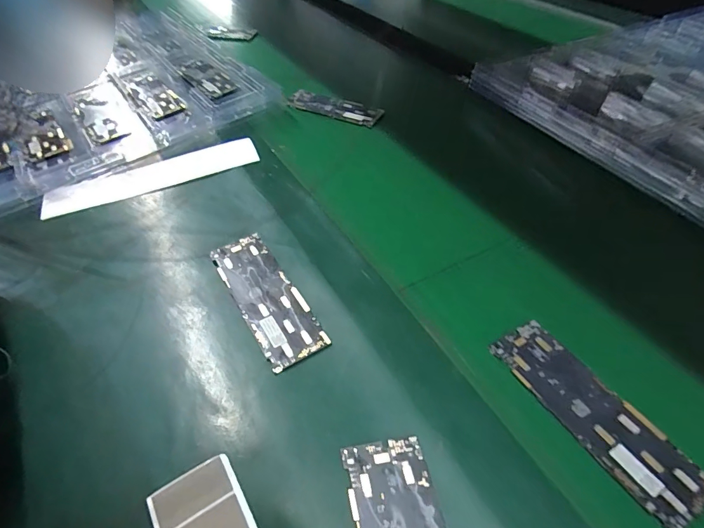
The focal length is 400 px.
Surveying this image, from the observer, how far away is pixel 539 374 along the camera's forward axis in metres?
0.274

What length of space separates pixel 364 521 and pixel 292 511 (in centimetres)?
3.7

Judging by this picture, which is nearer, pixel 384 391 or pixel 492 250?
pixel 384 391

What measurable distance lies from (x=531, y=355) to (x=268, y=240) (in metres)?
0.218

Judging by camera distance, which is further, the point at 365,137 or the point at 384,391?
the point at 365,137

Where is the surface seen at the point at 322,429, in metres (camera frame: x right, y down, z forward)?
(-0.019, 0.098, 0.237)

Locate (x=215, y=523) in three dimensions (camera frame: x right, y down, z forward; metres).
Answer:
(-0.072, 0.135, 0.203)

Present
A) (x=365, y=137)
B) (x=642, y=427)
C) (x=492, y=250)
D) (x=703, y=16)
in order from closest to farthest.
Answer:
(x=642, y=427)
(x=492, y=250)
(x=365, y=137)
(x=703, y=16)

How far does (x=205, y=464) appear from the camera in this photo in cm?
22.1

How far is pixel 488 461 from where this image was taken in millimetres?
232

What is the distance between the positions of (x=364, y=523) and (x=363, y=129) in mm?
402

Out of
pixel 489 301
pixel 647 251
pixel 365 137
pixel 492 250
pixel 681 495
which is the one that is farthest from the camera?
pixel 365 137

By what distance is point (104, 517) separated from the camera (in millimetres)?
199

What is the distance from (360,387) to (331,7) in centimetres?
84.1

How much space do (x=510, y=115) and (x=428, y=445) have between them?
16.10 inches

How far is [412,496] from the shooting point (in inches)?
8.50

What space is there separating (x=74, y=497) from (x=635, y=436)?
1.041 feet

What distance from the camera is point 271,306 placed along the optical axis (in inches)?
11.55

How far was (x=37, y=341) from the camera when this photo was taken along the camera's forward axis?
0.864ft

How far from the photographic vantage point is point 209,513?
0.205m

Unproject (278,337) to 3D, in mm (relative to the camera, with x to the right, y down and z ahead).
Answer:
(-52, 51, 277)

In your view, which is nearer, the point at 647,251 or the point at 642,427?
the point at 642,427

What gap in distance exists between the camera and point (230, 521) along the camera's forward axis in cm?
20.4
